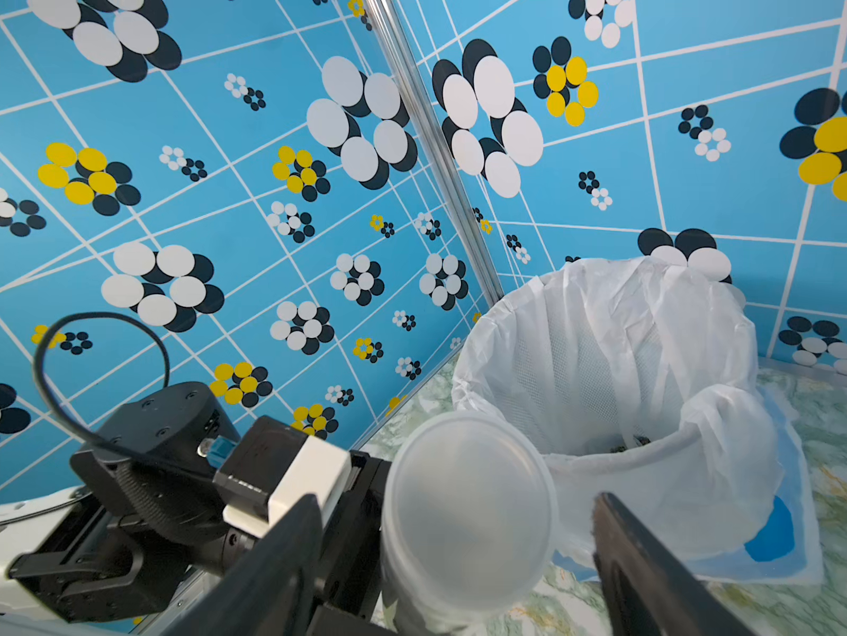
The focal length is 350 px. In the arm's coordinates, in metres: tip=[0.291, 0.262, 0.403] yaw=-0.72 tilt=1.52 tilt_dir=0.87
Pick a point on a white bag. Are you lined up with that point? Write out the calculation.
White bag: pixel (609, 356)
Spot straight below the gripper: (471, 549)
Gap right in the image ≈ 0.117 m
Gap up in the image ≈ 0.286 m
Image right, in the arm's axes = (cos(yaw), sin(yaw)) = (cos(-0.72), sin(-0.72)) = (0.752, -0.659)
Image up, in the arm's axes = (-sin(yaw), cos(yaw)) = (0.659, 0.752)
Move = gap right × image right + gap up × image up = 0.117 × (0.752, -0.659) + 0.286 × (0.659, 0.752) = (0.276, 0.138) m
Target = tip + move = (0.291, 0.262) + (0.276, 0.138) = (0.567, 0.400) m
Length of the move = √(0.276² + 0.138²) = 0.309 m
Lined up (within 0.02 m)? 0.309 ≥ 0.02, so no
